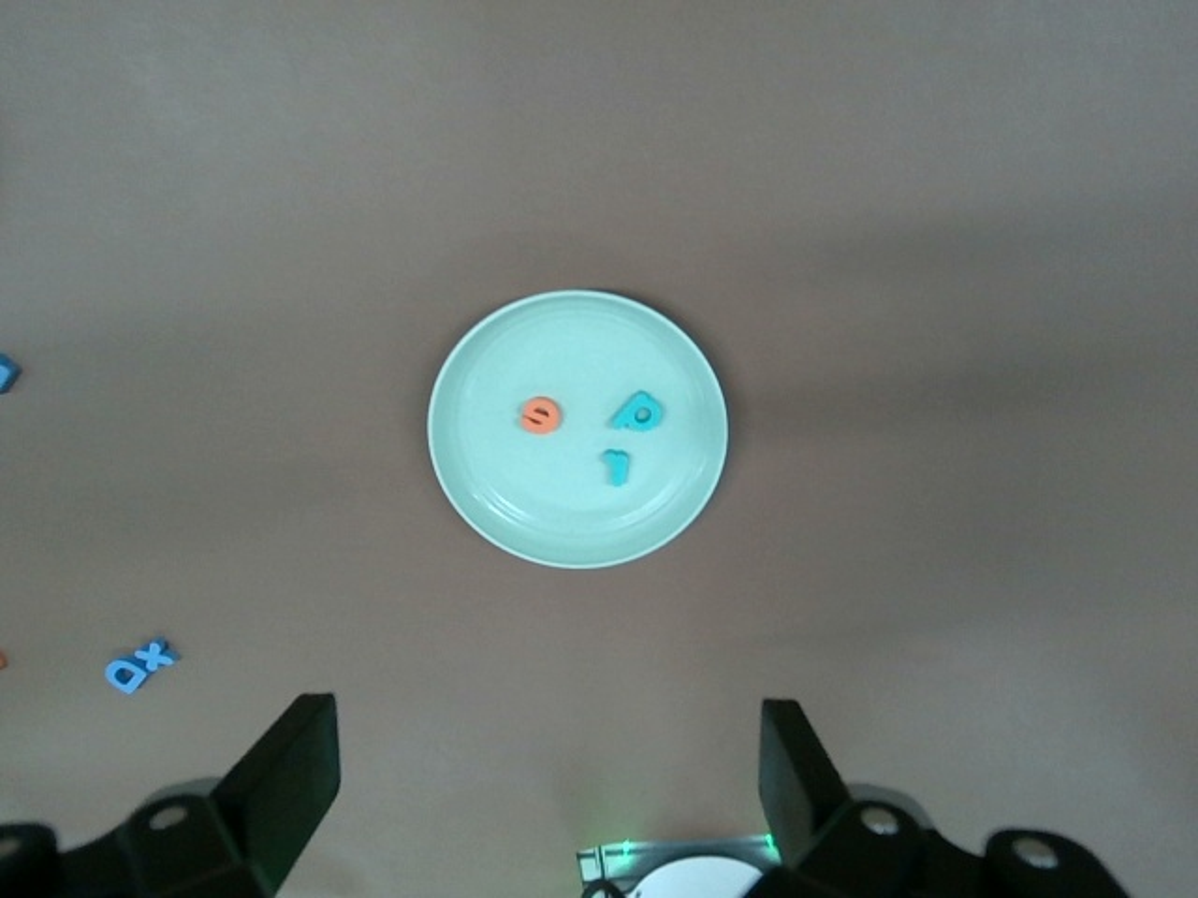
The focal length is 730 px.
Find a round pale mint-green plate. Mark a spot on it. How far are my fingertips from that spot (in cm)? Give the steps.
Where the fingertips would meet: pixel (556, 715), depth ~ 16.4 cm
Round pale mint-green plate: pixel (493, 511), depth ~ 51.8 cm
Forward = object depth - fingertip depth = 51.8 - 16.4 = 35.4 cm
Right of the fingertips ~ -6.8 cm
Down from the fingertips ~ -1.7 cm
Total distance = sqrt(forward**2 + right**2 + down**2) = sqrt(35.4**2 + (-6.8)**2 + (-1.7)**2) = 36.1 cm
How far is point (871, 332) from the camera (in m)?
0.473
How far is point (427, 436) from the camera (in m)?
0.509
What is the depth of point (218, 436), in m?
0.511
